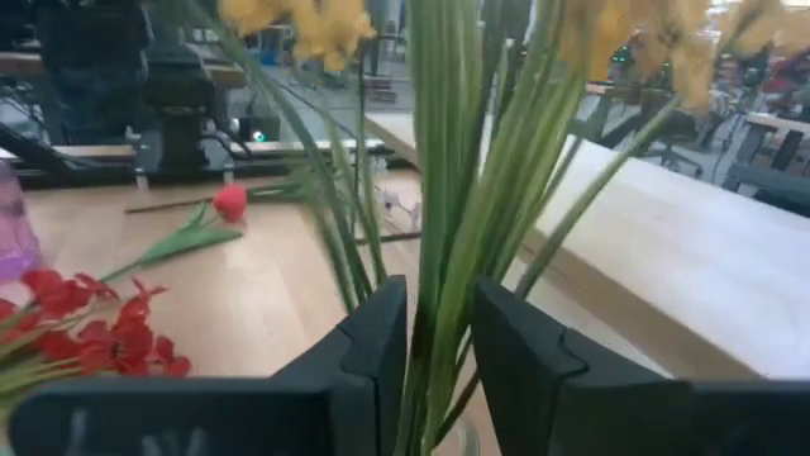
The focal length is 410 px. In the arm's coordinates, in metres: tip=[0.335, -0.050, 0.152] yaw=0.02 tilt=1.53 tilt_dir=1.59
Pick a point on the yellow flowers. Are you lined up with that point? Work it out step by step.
Yellow flowers: at (442, 151)
Going straight down, the gripper lands at: (443, 294)
Gap right in the image ~ -0.004 m
Gap up in the image ~ 0.012 m
Image right, in the arm's axes = (cos(yaw), sin(yaw)) = (cos(0.02), sin(0.02)) = (1.000, 0.020)
Image up, in the arm's axes = (-sin(yaw), cos(yaw)) = (-0.020, 1.000)
Move = gap right * image right + gap up * image up = -0.004 * (1.000, 0.020) + 0.012 * (-0.020, 1.000) = (-0.004, 0.012) m
Target = tip + move = (0.335, -0.050) + (-0.004, 0.012) = (0.331, -0.038) m
Length of the move = sqrt((-0.004)**2 + 0.012**2) = 0.013 m
Lined up (within 0.02 m)? 0.013 < 0.02, so yes
